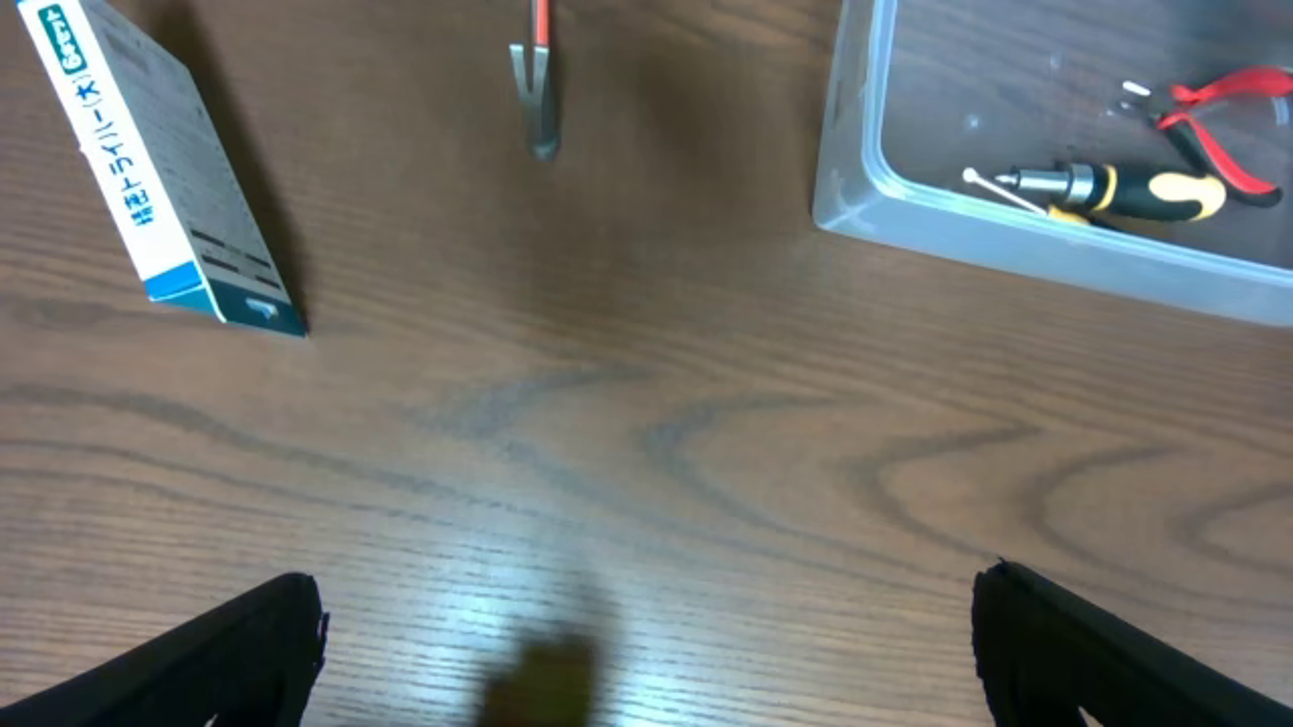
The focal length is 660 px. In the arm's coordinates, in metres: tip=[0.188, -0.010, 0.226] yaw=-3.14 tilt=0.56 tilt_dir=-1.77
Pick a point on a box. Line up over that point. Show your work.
Box: at (124, 87)
Going straight down, the gripper lands at: (589, 473)
Error right in the picture ~ -0.187 m
Error up in the picture ~ 0.153 m
Picture right, in the arm's axes = (cos(yaw), sin(yaw)) = (cos(-3.14), sin(-3.14)) = (-1.000, -0.002)
Picture up, in the arm's axes = (-sin(yaw), cos(yaw)) = (0.002, -1.000)
Move = error right * picture right + error up * picture up = -0.187 * (-1.000, -0.002) + 0.153 * (0.002, -1.000) = (0.187, -0.153) m
Target = tip + move = (0.188, -0.010) + (0.187, -0.153) = (0.375, -0.163) m
Length of the move = sqrt(0.187**2 + (-0.153)**2) = 0.242 m
Lined up before the move (within 0.02 m)? 0.242 >= 0.02, so no
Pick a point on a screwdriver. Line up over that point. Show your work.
Screwdriver: at (1146, 192)
Going straight down, the gripper lands at: (589, 473)
Error right in the picture ~ 0.294 m
Error up in the picture ~ 0.153 m
Picture right, in the arm's axes = (cos(yaw), sin(yaw)) = (cos(-3.14), sin(-3.14)) = (-1.000, -0.002)
Picture up, in the arm's axes = (-sin(yaw), cos(yaw)) = (0.002, -1.000)
Move = error right * picture right + error up * picture up = 0.294 * (-1.000, -0.002) + 0.153 * (0.002, -1.000) = (-0.294, -0.154) m
Target = tip + move = (0.188, -0.010) + (-0.294, -0.154) = (-0.106, -0.164) m
Length of the move = sqrt((-0.294)**2 + (-0.154)**2) = 0.332 m
Lined up before the move (within 0.02 m)? 0.332 >= 0.02, so no
